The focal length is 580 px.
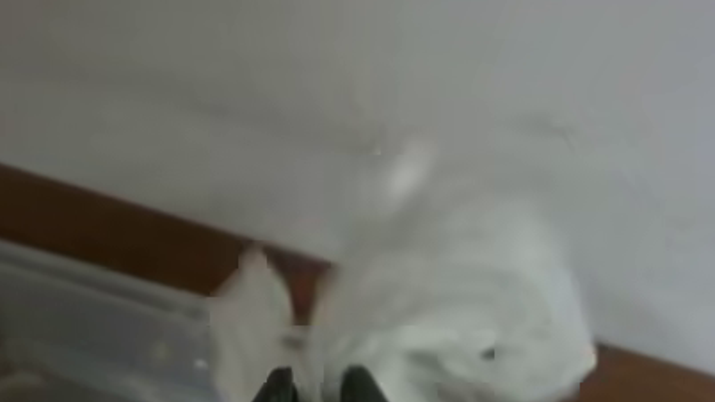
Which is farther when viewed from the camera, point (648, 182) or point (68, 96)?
point (68, 96)

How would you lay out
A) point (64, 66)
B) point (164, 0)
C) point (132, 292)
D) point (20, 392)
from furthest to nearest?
point (64, 66) > point (164, 0) > point (20, 392) > point (132, 292)

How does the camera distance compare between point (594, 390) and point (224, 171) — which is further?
point (224, 171)

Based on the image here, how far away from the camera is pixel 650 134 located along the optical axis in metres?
0.38

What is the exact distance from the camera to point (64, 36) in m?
0.46

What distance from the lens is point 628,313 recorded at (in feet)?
1.51

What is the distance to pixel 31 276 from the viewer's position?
349mm

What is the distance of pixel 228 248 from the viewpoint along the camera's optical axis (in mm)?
513

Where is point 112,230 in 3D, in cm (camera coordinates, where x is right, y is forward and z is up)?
(-22.3, 51.4, -2.7)

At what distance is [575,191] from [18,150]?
50.6cm

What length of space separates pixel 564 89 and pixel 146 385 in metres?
0.34

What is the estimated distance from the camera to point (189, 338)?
1.141 feet

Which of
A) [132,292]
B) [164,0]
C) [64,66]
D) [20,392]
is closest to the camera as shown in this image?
[132,292]

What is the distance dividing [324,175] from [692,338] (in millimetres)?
311

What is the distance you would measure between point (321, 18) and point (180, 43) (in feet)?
0.39

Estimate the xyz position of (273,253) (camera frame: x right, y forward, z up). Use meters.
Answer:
(-0.076, 0.516, -0.047)

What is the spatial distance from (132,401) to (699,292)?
40.9 centimetres

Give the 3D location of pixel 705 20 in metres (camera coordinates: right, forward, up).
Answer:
(0.199, 0.339, 0.104)

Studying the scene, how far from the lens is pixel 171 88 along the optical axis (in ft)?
1.51

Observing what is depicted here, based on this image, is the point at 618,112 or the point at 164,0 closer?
the point at 618,112

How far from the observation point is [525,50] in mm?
373

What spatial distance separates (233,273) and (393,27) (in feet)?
0.79

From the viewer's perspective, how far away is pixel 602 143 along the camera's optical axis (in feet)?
1.29
